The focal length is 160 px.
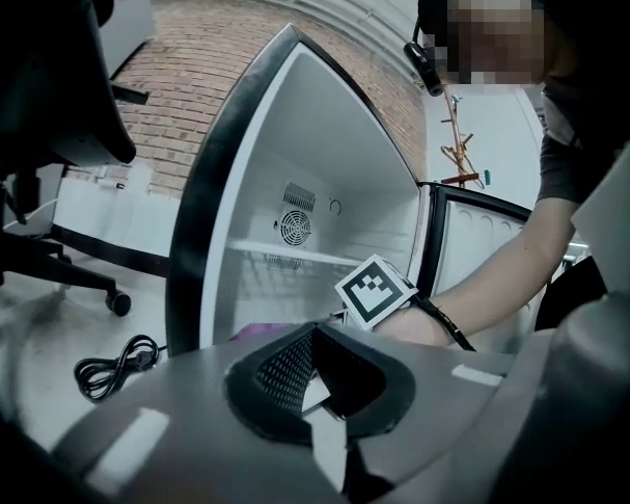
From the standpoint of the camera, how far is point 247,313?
0.32 m

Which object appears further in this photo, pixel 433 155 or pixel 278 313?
pixel 433 155

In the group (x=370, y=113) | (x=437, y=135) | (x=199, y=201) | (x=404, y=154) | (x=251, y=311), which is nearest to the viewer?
(x=199, y=201)

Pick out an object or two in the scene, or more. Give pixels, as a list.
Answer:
- coiled black cable (112, 364)

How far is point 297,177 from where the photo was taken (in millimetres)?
348

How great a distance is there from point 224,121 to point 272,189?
25.5 cm

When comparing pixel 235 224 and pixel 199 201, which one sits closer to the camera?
pixel 199 201

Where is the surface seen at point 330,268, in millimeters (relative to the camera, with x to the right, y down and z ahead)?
(47, 50, 470)

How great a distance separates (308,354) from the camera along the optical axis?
0.312 feet

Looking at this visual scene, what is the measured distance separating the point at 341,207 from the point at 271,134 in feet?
0.94

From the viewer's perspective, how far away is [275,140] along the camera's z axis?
0.822 feet

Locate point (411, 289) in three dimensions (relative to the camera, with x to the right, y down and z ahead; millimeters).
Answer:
(106, 41, 154)

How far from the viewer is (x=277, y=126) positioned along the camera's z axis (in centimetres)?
21.1

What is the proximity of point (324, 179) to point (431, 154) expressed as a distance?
1.68 meters

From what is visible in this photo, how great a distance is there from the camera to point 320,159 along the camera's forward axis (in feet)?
0.97

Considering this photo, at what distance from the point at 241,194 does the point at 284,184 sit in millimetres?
103

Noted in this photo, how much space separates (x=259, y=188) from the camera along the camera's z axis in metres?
0.29

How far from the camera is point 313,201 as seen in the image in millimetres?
391
